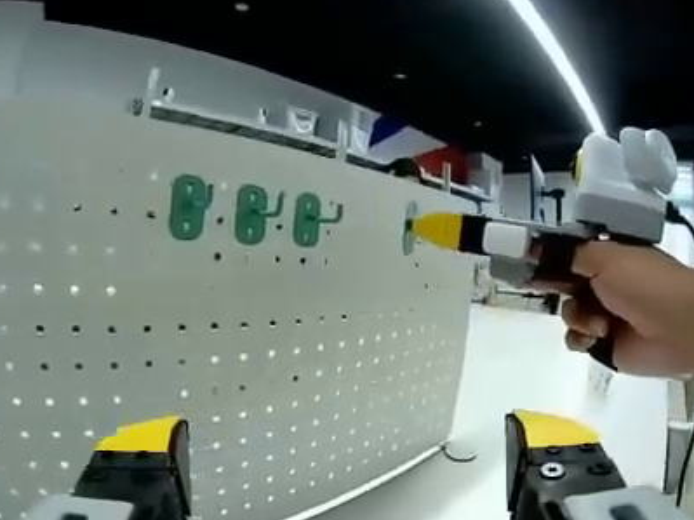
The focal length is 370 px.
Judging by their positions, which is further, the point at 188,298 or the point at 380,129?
the point at 380,129

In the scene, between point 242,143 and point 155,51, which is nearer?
point 242,143

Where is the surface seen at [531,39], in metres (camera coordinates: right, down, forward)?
(1.526, -1.801, 2.352)

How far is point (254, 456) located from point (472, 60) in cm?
337.4

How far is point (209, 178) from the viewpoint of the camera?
0.244 m

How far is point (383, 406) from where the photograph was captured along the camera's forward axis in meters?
0.396

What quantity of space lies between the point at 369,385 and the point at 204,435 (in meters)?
0.184

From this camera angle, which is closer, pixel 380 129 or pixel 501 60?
pixel 501 60

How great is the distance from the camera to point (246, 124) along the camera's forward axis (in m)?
2.316

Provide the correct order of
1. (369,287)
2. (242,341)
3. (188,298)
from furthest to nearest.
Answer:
(369,287), (242,341), (188,298)

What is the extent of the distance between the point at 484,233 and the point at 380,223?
0.490ft

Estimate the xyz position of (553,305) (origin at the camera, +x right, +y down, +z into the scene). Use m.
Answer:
(1.369, 0.307, 2.156)

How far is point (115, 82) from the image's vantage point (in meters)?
2.084

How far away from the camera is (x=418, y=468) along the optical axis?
1.464 ft

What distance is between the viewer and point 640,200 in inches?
6.73

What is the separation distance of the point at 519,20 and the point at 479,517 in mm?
3029

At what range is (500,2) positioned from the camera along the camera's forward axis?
1.995 metres

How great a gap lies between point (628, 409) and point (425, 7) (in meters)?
2.677

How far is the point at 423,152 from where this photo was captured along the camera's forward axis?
447.6 centimetres

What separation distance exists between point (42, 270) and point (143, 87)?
2.782 metres

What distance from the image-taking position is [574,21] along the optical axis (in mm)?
1999

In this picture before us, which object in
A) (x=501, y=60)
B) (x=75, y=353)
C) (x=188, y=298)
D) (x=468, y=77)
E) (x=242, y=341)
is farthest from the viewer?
(x=468, y=77)

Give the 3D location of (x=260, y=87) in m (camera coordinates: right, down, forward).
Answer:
(-0.755, -1.490, 2.891)
